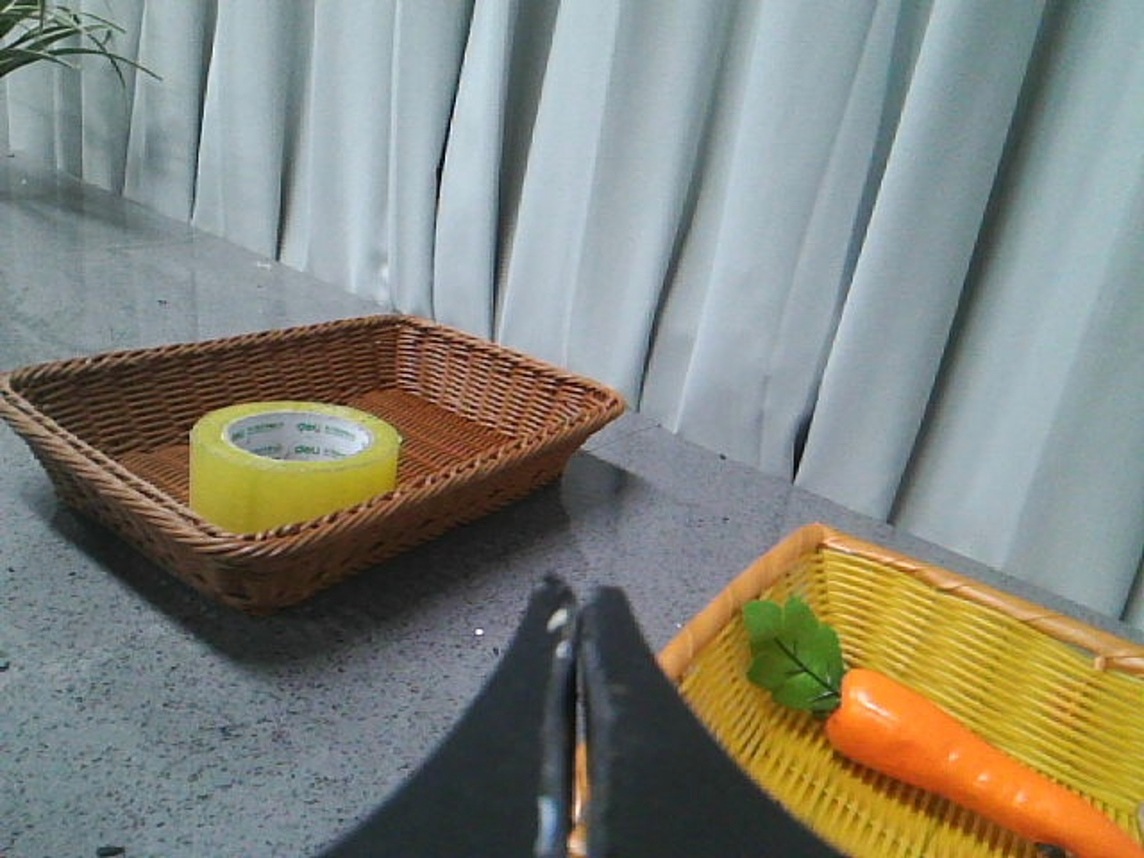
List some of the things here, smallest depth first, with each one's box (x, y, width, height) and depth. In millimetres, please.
- orange carrot: [826, 669, 318, 189], 386 mm
- yellow basket: [660, 526, 484, 332], 428 mm
- yellow tape roll: [189, 400, 213, 133], 438 mm
- white curtain: [0, 0, 1144, 626], 625 mm
- brown wicker basket: [0, 315, 624, 298], 678 mm
- green plant: [0, 0, 156, 82], 1072 mm

